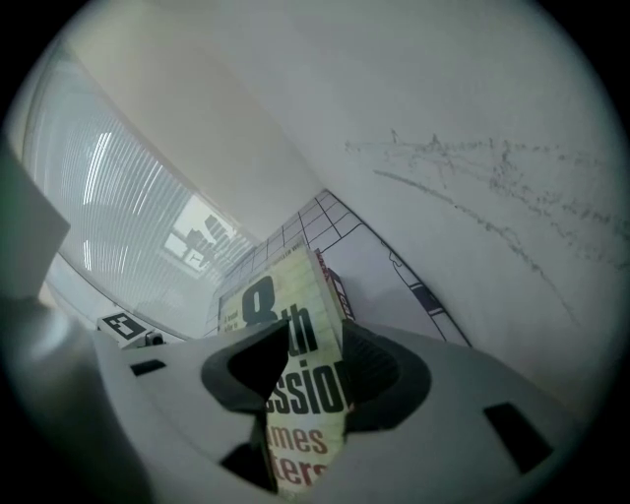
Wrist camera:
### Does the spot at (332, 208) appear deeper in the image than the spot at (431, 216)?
yes

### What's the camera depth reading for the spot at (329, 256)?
258 millimetres

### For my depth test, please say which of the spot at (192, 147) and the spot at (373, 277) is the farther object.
the spot at (192, 147)

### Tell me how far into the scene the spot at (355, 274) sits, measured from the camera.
207 millimetres

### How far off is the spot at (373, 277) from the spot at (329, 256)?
91 millimetres

